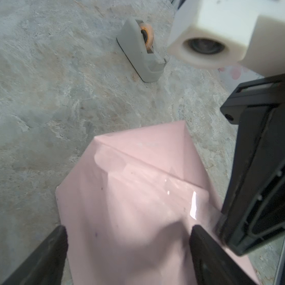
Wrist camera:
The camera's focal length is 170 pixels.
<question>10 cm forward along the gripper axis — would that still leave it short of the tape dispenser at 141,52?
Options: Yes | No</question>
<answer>Yes</answer>
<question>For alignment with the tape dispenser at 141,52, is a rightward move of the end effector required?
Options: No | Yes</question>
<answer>Yes</answer>
